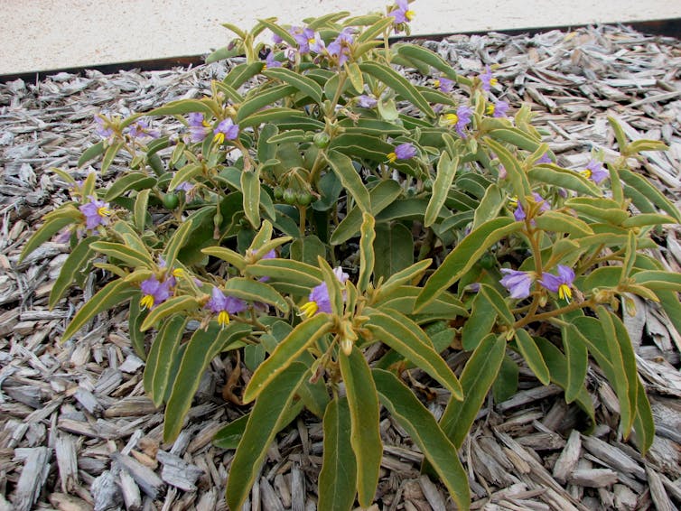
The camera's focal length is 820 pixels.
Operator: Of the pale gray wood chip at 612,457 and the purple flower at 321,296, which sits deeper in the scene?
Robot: the pale gray wood chip
